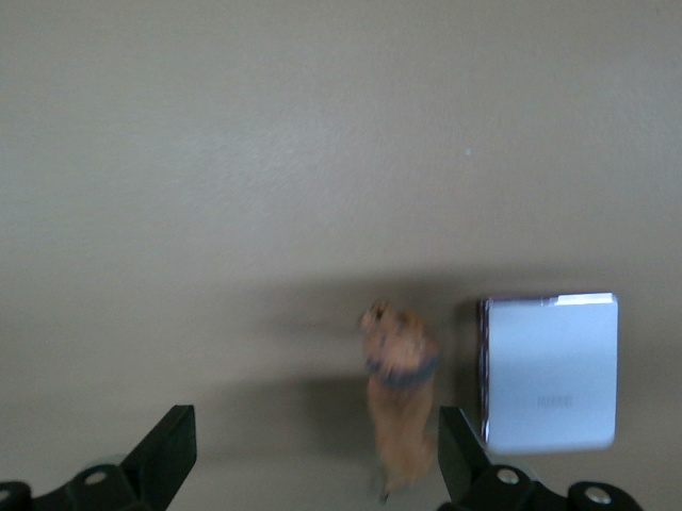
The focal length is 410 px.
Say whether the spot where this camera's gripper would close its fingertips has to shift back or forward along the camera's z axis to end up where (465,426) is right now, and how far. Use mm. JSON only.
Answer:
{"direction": "back", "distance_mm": 33}

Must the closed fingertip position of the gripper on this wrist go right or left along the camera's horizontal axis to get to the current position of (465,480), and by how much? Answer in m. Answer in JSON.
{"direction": "right", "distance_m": 0.044}

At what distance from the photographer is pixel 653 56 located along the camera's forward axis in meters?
0.226

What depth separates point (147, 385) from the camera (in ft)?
0.796

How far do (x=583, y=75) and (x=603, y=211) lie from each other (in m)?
0.077

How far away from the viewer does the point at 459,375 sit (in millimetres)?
242

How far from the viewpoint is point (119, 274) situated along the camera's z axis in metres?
0.236

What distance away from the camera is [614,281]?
237 millimetres

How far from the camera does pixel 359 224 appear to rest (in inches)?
9.21

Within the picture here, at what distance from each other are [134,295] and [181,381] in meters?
0.057

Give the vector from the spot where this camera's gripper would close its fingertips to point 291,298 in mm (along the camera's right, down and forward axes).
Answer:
(-20, -40, 74)

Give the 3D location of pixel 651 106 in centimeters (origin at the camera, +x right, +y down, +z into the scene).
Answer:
(17.1, -8.6, 22.8)

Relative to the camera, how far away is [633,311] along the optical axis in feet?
0.784

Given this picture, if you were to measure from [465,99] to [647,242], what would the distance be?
133mm

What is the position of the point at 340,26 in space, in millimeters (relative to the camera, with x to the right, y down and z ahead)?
(-2, -128, 224)

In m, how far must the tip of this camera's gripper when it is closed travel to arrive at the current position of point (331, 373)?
0.078

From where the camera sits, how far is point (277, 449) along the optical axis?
246 mm

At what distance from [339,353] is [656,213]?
0.653ft

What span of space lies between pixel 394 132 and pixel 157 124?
0.132 metres

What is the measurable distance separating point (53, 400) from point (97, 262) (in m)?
0.088

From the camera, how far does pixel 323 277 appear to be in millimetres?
237

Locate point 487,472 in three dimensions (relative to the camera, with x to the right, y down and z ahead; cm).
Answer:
(3.8, 5.6, 10.7)
